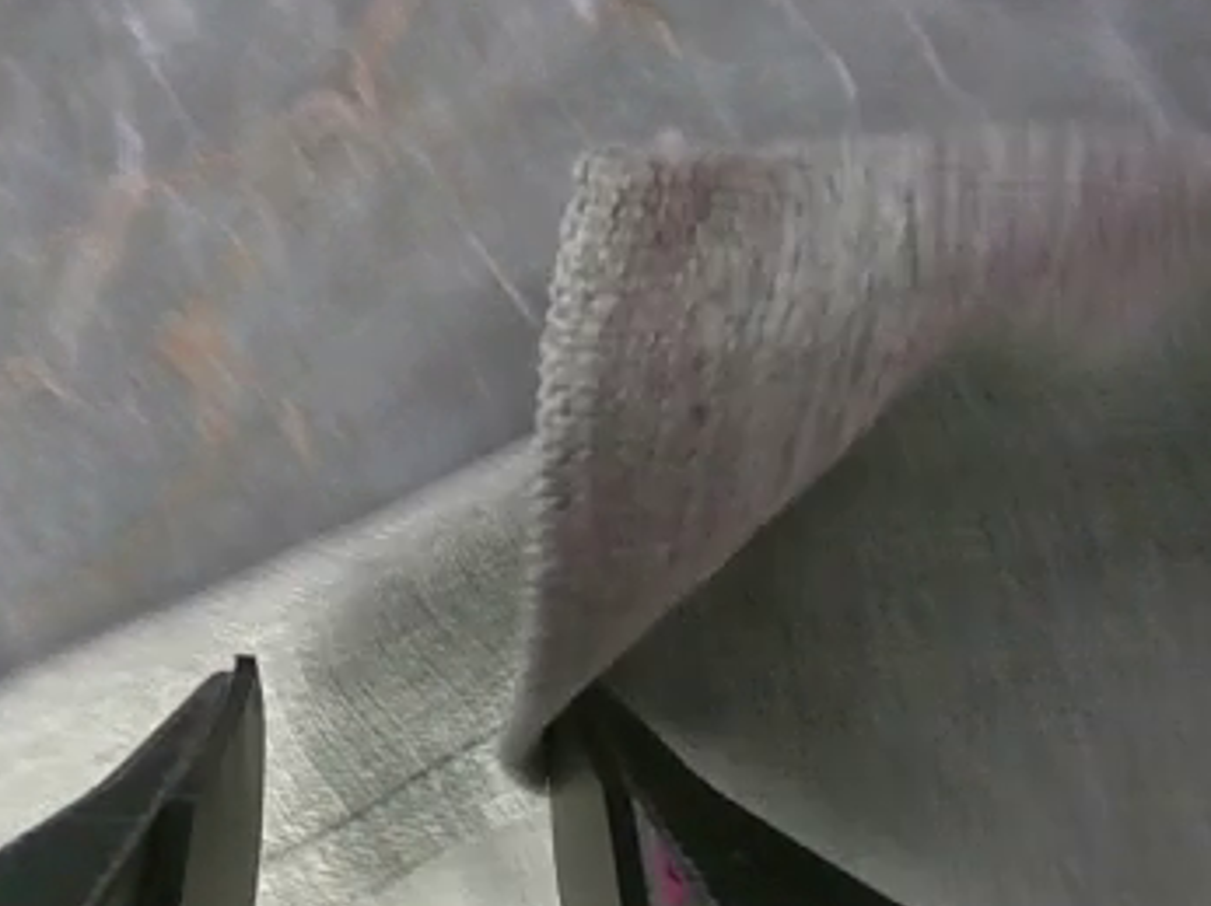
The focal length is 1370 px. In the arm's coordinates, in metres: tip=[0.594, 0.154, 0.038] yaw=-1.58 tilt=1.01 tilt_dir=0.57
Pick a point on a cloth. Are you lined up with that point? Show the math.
Cloth: pixel (1041, 508)
Where the gripper would land if it went straight down: (487, 684)
Error right in the picture ≈ 0.062 m
Error up in the picture ≈ 0.024 m
Picture right, in the arm's axes = (cos(yaw), sin(yaw)) = (cos(-1.58), sin(-1.58)) = (-0.009, -1.000)
Picture up, in the arm's axes = (-sin(yaw), cos(yaw)) = (1.000, -0.009)
Move = error right × picture right + error up × picture up = 0.062 × (-0.009, -1.000) + 0.024 × (1.000, -0.009) = (0.023, -0.062) m
New position = tip + move = (0.594, 0.154) + (0.023, -0.062) = (0.617, 0.092) m
Length of the move = √(0.023² + (-0.062)²) = 0.066 m
Lined up (within 0.02 m)? 0.066 ≥ 0.02, so no
